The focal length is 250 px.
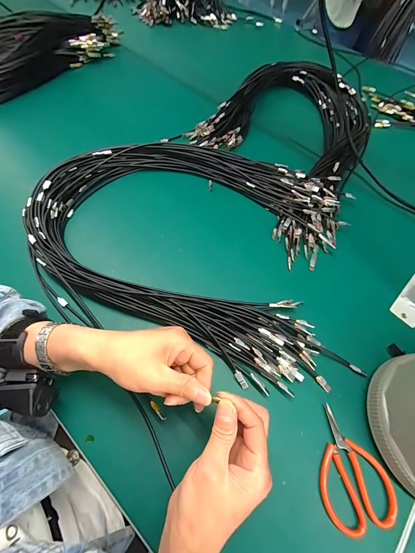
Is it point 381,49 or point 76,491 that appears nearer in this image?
point 76,491

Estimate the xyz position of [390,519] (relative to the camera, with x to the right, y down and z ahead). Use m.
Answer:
(0.185, 0.247, 0.258)

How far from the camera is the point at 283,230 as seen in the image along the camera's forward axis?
438mm

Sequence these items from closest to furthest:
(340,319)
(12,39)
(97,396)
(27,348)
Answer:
(27,348), (97,396), (340,319), (12,39)

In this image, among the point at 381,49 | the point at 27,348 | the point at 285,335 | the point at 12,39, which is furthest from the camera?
the point at 381,49

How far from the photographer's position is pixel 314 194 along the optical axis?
45.6 centimetres

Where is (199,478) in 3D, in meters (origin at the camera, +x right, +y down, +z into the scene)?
(-0.006, 0.152, 0.192)

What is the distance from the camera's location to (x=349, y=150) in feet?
1.711

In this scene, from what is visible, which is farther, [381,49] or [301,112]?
[381,49]

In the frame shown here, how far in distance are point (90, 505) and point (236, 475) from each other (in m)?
0.216

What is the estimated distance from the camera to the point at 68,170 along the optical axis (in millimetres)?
440

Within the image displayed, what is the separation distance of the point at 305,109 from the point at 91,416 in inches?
30.19

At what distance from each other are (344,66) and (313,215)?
656 mm

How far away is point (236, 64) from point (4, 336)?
1.170m

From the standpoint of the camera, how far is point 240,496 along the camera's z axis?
0.625 feet

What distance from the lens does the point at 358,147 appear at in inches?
21.74

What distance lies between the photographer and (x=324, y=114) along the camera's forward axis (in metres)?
0.626

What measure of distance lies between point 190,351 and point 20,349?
16.8 centimetres

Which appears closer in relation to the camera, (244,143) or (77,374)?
(77,374)

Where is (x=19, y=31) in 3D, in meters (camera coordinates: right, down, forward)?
(-0.470, -0.612, 0.635)

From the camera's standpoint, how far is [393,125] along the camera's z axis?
62.7cm

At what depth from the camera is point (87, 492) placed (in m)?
0.303

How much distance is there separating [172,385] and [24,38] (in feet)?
2.947
